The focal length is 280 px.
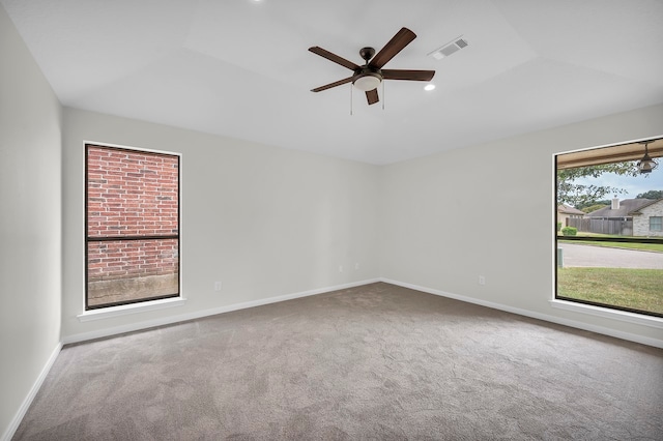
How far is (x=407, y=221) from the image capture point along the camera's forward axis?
548cm

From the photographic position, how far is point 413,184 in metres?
5.37

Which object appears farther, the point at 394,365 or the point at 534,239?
the point at 534,239

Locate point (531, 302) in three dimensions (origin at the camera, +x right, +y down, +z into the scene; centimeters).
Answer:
(271, 111, 384)

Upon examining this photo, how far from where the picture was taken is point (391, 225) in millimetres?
5781

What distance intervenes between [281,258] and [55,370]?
2.75 metres

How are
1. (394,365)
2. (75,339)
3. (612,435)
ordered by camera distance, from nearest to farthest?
(612,435) < (394,365) < (75,339)

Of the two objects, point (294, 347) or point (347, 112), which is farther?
point (347, 112)

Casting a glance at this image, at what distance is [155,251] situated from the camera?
394 centimetres

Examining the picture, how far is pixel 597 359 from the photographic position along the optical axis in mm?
2664

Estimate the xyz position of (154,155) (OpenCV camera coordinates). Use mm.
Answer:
(-2246, -823, 3607)

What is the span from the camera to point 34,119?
7.11 feet

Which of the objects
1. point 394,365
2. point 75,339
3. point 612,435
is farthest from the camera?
point 75,339

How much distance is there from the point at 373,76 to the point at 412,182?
3.43 meters

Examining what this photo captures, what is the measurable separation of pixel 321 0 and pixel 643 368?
401 cm

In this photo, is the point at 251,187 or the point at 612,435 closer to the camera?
the point at 612,435

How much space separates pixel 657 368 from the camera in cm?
250

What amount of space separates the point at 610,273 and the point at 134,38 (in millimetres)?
5548

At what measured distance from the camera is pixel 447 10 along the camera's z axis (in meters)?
2.01

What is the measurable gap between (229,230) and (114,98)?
6.40ft

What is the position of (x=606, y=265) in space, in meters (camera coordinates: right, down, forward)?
(3.44, 0.56, 3.55)

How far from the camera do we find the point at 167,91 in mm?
2918

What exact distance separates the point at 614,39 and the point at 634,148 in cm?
176
